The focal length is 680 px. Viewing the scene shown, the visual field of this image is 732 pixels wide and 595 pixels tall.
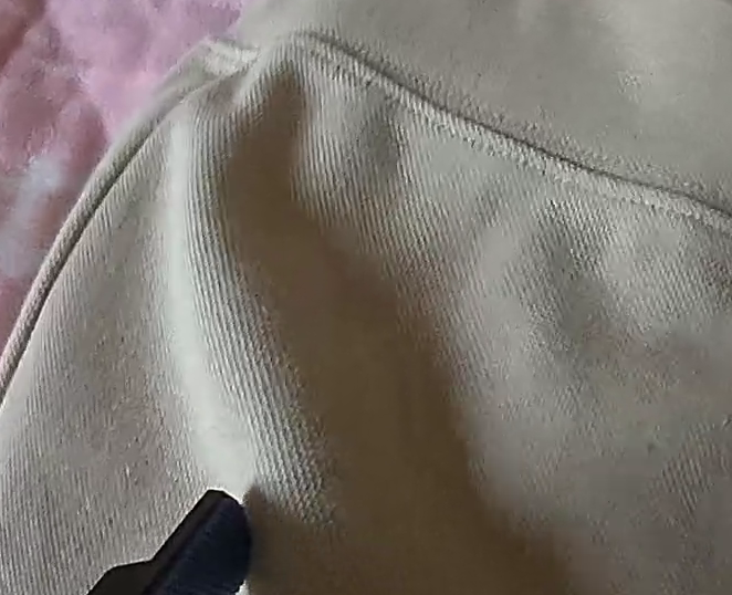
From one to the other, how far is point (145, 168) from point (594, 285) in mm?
114

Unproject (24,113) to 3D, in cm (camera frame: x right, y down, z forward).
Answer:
(-12.9, -6.6, 22.0)

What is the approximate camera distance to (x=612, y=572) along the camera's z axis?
0.113 meters

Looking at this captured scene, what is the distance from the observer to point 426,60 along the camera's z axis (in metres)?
0.164

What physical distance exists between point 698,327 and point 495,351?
0.044 meters

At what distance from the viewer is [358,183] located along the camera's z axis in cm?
15.4

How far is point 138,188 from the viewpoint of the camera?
0.163 m

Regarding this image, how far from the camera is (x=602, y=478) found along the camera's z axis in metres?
0.121

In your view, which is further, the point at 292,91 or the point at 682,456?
the point at 292,91

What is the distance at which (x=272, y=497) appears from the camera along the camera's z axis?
0.120 meters

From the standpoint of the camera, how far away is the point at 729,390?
0.124m

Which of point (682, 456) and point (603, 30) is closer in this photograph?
point (682, 456)

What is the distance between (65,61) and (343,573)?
0.695 feet

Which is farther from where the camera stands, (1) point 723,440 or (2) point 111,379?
(2) point 111,379

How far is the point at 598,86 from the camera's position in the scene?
0.154 metres

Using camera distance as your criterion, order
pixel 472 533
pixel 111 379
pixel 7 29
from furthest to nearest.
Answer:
pixel 7 29 → pixel 111 379 → pixel 472 533

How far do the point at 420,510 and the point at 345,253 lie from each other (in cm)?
5.7

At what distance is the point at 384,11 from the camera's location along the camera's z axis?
174 mm

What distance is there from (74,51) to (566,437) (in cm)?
22.2

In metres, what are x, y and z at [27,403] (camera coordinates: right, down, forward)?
(-0.080, 0.024, 0.141)

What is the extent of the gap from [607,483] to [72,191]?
18.2 cm

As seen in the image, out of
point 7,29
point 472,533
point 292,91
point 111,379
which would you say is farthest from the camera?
point 7,29

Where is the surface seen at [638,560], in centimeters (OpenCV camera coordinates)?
(5.0, 5.1, 11.4)
